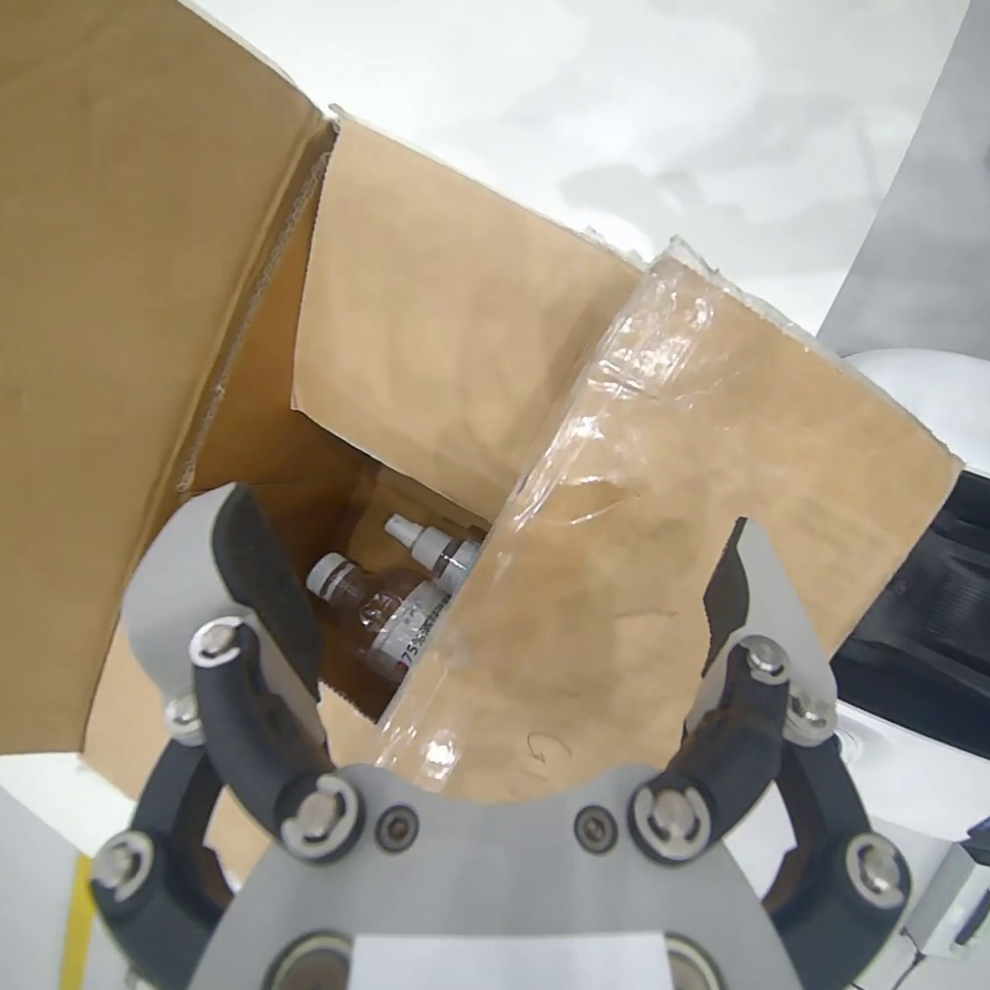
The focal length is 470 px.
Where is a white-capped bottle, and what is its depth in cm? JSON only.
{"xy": [447, 558], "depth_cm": 28.5}
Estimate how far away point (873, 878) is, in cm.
5.9
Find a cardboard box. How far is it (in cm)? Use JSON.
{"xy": [152, 367], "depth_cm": 16.9}
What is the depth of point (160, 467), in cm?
18.8
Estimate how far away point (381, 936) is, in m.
0.048
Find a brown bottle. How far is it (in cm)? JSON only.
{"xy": [386, 614], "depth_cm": 28.4}
